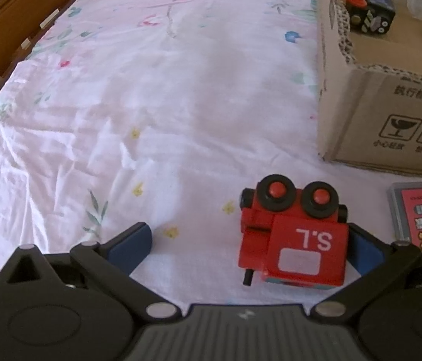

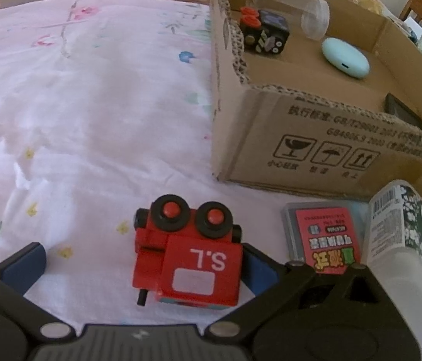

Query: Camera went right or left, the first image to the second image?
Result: right
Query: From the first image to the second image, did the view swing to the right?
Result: yes
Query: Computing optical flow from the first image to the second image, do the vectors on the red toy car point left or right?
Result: left
